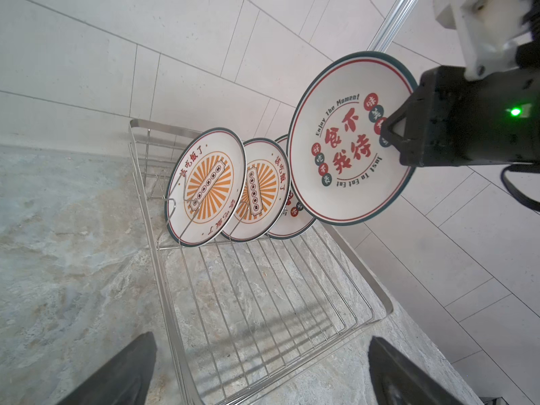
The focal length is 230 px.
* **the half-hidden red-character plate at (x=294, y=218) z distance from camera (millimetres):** 438
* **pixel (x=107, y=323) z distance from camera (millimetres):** 243
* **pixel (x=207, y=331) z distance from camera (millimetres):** 291
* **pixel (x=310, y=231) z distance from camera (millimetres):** 600
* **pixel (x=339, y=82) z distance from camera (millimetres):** 310
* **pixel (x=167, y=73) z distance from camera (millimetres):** 439
